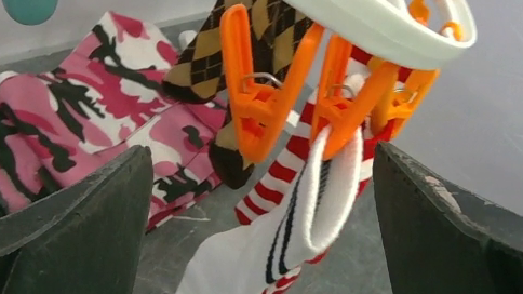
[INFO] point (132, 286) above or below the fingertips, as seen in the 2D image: below
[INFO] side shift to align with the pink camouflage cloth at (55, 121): left: 0.23 meters
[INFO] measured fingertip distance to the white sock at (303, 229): 0.05 meters
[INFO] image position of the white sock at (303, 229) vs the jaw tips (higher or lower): lower
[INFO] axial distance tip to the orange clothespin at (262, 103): 0.02 meters
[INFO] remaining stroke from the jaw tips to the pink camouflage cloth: 0.23 meters
